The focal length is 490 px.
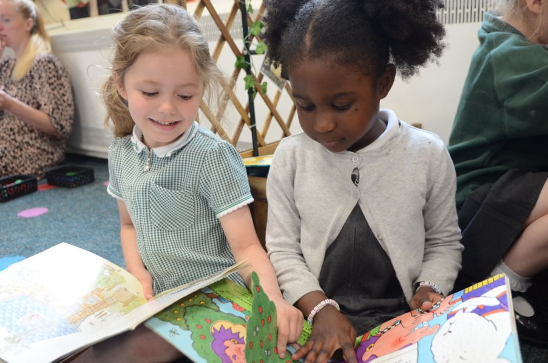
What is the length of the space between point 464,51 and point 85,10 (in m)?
1.82

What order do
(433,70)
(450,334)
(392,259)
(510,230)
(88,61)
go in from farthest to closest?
(88,61) > (433,70) > (510,230) > (392,259) > (450,334)

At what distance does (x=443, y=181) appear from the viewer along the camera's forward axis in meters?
0.72

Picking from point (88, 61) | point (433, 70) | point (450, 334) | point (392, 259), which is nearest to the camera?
point (450, 334)

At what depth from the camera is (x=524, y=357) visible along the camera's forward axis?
2.65ft

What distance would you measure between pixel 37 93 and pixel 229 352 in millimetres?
2067

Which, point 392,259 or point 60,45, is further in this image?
point 60,45

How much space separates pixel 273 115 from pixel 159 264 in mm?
668

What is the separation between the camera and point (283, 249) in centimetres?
75

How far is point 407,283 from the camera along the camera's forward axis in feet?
2.33

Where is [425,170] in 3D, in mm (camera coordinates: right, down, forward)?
(221, -16, 709)

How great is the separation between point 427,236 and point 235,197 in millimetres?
305

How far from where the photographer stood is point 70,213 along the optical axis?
1.75m

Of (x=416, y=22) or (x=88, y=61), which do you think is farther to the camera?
(x=88, y=61)

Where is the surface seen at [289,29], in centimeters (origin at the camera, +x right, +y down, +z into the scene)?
(2, -22, 70)

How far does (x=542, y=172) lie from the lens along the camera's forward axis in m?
0.90

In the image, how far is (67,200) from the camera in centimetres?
191

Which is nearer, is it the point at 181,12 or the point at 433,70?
the point at 181,12

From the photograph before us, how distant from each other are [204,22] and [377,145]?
1249 millimetres

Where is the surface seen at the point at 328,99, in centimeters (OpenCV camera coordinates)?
(7, -11, 65)

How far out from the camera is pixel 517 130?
2.87ft

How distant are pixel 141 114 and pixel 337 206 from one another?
0.32 meters

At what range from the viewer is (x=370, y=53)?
2.16 feet
